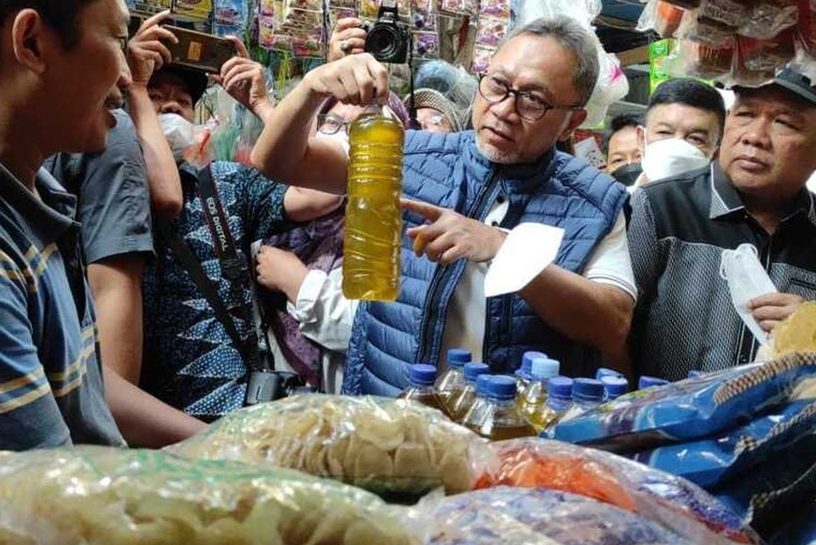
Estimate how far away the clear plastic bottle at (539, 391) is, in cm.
134.4
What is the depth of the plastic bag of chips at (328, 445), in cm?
76.6
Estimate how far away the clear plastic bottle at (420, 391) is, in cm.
129.5
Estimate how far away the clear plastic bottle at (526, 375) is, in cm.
138.9
